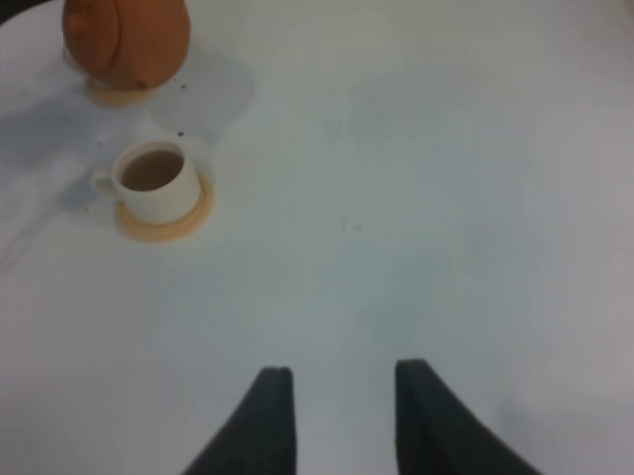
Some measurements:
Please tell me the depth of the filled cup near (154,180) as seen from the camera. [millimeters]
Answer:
473 millimeters.
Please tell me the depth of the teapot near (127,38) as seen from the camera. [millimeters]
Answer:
401 millimeters.
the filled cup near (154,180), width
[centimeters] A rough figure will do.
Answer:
6 centimeters.
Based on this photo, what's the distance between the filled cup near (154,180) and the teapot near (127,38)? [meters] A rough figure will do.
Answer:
0.11 meters.
